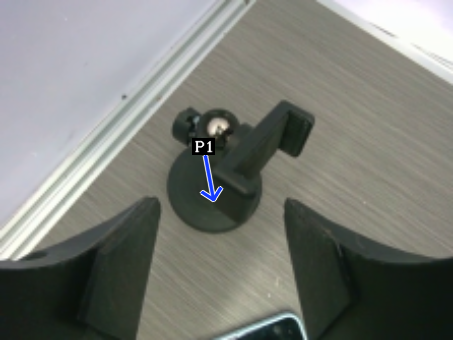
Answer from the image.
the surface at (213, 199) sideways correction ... left 0.004 metres
